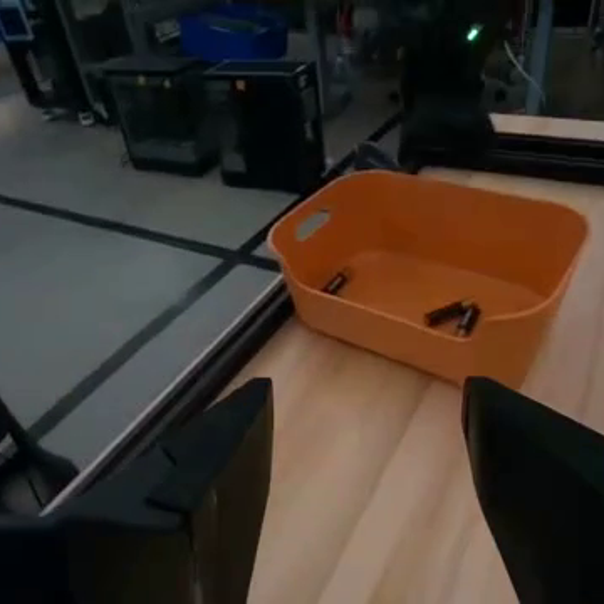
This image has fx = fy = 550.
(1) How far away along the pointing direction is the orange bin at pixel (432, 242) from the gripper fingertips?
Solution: Around 14.0 inches forward.
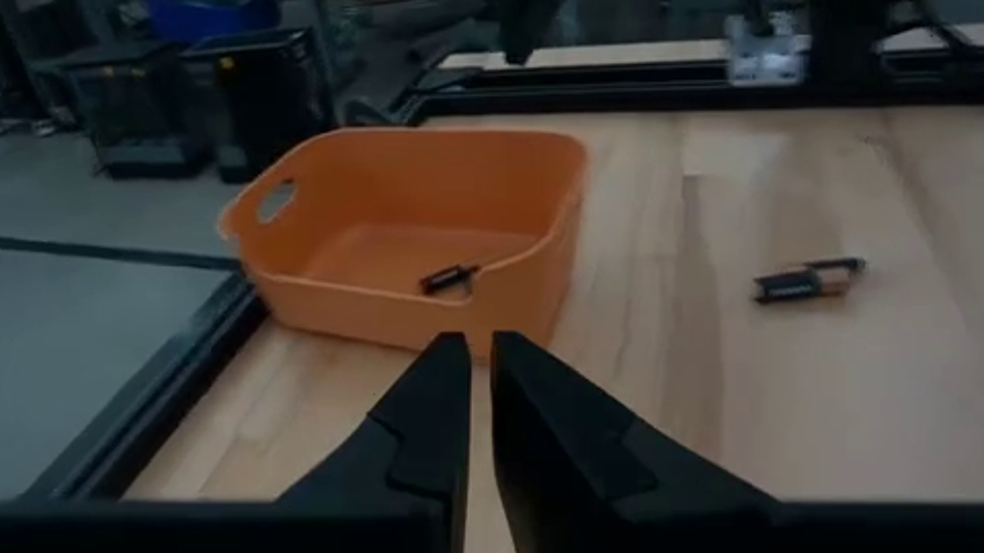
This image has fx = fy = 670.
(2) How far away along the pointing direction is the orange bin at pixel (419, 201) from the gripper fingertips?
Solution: Around 14.1 inches forward.
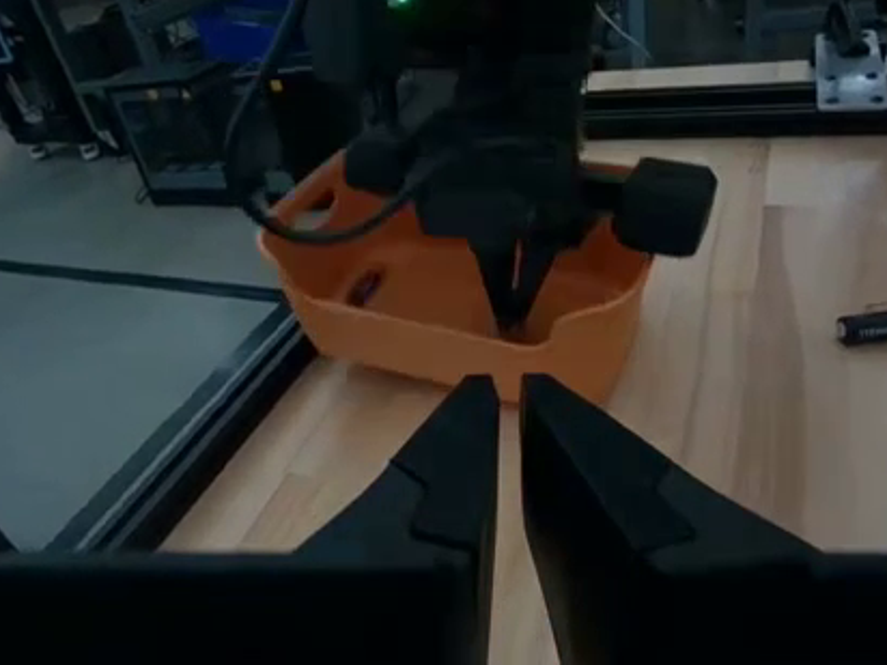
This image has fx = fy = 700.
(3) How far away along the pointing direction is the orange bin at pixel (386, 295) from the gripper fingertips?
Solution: Around 12.9 inches forward.
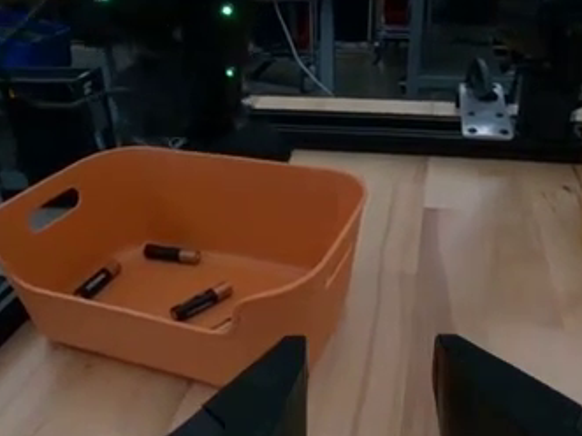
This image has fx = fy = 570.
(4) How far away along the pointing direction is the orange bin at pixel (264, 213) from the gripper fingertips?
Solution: Around 10.9 inches forward.
